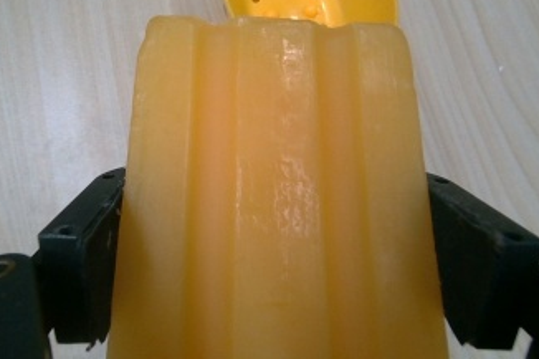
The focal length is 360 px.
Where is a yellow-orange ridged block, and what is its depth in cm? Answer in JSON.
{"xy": [275, 262], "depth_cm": 7.2}
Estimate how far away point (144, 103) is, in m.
0.080
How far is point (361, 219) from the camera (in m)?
0.075
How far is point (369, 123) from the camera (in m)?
0.079
